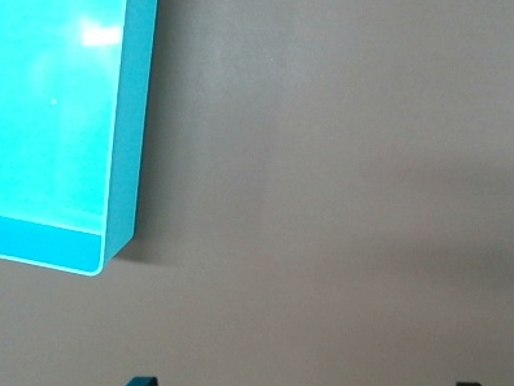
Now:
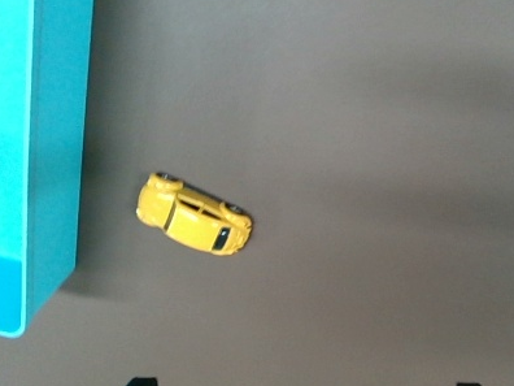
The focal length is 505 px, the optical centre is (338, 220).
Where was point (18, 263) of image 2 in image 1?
[87, 235]
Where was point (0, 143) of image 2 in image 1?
[82, 139]
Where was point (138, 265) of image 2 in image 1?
[181, 237]
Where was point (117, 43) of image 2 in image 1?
[175, 62]
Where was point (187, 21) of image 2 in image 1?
[227, 45]
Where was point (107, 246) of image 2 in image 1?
[157, 221]
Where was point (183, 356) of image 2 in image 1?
[214, 317]
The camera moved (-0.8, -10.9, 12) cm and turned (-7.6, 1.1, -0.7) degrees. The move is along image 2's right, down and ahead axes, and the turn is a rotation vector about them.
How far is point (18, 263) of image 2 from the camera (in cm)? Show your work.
In image 1: (87, 235)
Lens distortion: small
With the camera's turn undone = (87, 235) rotated by (7.6, -1.1, 0.7) degrees = (74, 164)
Shift in y = 164 − 263 = -99 px
Pixels from centre = 164 − 220 = -56 px
Depth = (focal length × move down − pixels from centre × move ahead) / shift = (505 × (-10.9) − (-56) × 12) / (-99) = (-5504.5 − (-672)) / (-99) = -4832.5 / (-99) = 48.8 cm
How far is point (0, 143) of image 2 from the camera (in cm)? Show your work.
In image 1: (82, 139)
Lens distortion: small
With the camera's turn undone = (82, 139) rotated by (7.6, -1.1, 0.7) degrees = (63, 64)
Shift in y = 64 − 143 = -79 px
Pixels from centre = 64 − 220 = -156 px
Depth = (focal length × move down − pixels from centre × move ahead) / shift = (505 × (-10.9) − (-156) × 12) / (-79) = (-5504.5 − (-1872)) / (-79) = -3632.5 / (-79) = 46.0 cm
